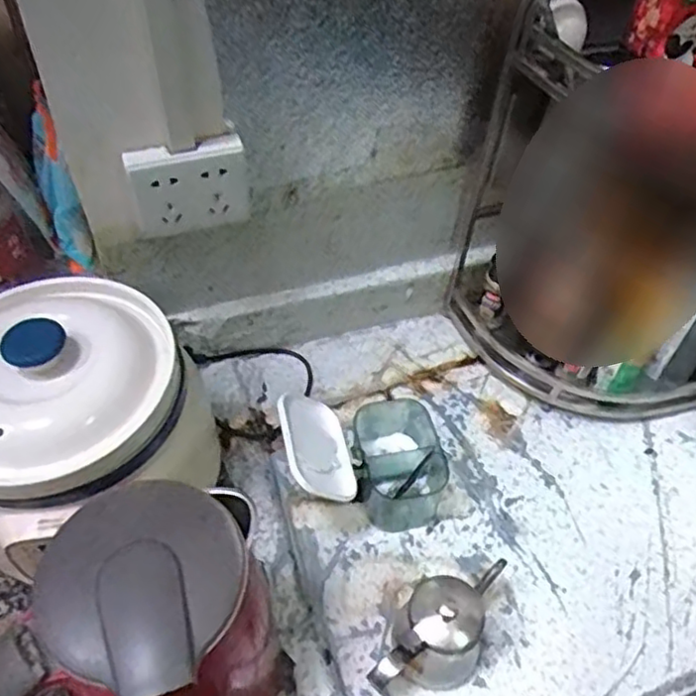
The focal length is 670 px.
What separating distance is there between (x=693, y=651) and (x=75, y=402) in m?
0.604

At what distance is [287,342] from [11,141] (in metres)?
0.369

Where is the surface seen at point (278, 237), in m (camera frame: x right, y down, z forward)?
(-0.077, -0.121, 0.730)

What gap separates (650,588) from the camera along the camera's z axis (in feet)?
2.200

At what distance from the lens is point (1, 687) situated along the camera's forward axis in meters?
0.388

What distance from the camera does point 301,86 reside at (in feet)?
1.977

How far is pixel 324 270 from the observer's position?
2.615ft

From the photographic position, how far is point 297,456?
0.612m

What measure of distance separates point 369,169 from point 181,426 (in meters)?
0.333

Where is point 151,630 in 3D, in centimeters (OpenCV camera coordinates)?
(-11.7, 16.7, 39.5)

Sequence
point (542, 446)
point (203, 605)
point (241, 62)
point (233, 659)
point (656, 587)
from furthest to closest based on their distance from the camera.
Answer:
point (542, 446) > point (656, 587) > point (241, 62) > point (233, 659) > point (203, 605)

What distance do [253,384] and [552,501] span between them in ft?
1.201

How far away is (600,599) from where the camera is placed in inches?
26.05

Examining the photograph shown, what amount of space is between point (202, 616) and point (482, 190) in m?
0.531

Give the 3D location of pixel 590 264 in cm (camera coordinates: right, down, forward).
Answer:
(26.8, -9.3, 73.8)

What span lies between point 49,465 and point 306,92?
0.387m

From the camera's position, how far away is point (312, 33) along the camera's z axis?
1.878 feet

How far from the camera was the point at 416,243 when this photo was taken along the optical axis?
809 mm

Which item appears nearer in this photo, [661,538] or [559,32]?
[559,32]

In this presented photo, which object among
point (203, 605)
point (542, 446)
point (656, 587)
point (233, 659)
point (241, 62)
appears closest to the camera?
point (203, 605)

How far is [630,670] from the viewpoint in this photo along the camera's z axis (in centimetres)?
62.0

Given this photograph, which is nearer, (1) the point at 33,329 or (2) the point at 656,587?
(1) the point at 33,329

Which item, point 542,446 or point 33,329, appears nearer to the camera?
point 33,329
